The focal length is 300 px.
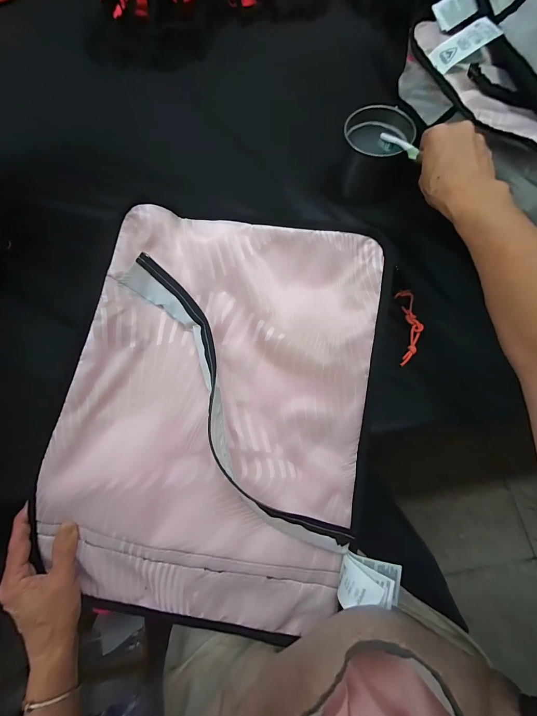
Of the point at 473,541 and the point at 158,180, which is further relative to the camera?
the point at 473,541

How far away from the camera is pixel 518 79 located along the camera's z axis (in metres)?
0.371

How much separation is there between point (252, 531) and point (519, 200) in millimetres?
511

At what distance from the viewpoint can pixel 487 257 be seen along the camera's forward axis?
285mm

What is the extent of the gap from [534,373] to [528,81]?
1.199 feet

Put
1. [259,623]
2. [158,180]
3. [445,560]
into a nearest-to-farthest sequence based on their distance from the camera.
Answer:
[259,623]
[158,180]
[445,560]

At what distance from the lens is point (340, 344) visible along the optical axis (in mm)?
361

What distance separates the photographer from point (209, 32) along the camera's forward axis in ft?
2.120

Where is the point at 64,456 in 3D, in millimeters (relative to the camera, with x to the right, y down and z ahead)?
(-225, 109, 327)

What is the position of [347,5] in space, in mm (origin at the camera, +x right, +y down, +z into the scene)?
(170, -763, 640)

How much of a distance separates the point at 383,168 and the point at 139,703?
1.171 metres

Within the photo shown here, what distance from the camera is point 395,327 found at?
437 mm

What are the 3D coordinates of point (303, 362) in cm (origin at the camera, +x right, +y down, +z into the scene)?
(4.4, 0.6, 37.4)

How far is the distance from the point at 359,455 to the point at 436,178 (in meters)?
0.327

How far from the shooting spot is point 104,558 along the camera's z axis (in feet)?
1.103

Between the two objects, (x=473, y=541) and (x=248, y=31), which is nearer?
(x=248, y=31)

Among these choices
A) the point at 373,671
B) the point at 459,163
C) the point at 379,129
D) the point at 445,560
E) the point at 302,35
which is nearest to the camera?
the point at 373,671

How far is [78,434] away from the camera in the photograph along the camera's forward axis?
0.334m

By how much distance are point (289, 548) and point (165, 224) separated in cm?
43.7

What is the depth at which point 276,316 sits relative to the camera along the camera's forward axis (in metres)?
0.385

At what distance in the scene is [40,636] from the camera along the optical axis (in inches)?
11.62

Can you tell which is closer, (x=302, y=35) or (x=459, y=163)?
(x=459, y=163)

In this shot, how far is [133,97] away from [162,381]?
0.602 meters
